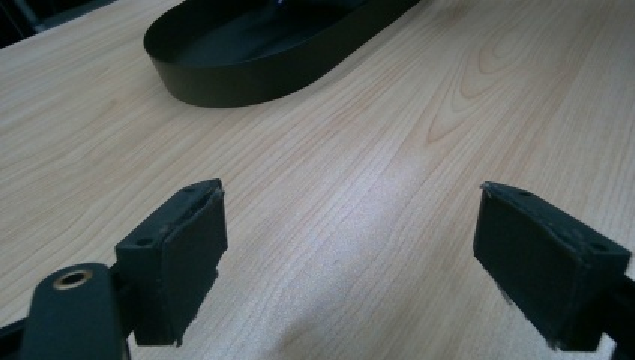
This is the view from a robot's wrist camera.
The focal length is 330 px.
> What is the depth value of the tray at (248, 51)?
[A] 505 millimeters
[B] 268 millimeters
B
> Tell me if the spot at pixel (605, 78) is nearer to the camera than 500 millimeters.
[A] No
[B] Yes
B
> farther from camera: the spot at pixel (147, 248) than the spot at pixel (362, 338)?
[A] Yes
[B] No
B
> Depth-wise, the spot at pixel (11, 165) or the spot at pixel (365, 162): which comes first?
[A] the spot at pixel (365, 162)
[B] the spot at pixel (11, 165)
A
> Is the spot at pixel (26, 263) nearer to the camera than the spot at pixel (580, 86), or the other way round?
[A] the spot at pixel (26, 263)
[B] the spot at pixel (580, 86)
A
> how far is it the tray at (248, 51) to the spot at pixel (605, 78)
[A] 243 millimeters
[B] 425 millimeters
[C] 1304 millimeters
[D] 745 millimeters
A
